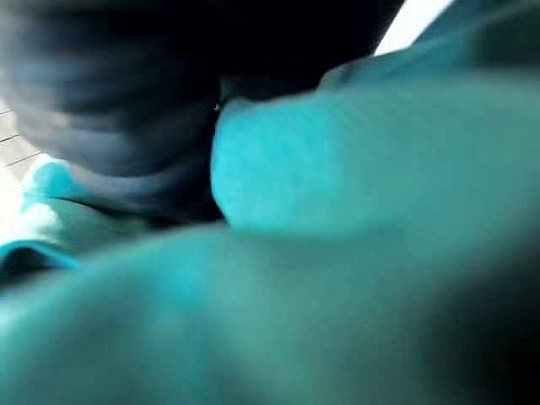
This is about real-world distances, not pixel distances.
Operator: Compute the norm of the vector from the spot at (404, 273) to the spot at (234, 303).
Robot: About 3.5 cm.
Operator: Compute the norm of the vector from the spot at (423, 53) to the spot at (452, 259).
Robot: About 3.8 cm.
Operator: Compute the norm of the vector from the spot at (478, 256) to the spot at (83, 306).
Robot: About 8.6 cm.
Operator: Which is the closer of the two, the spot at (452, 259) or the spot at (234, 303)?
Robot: The spot at (452, 259).
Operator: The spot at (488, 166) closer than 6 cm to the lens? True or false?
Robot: True.
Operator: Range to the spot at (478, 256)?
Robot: About 3.7 cm.
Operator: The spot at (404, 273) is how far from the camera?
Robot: About 4.7 cm.
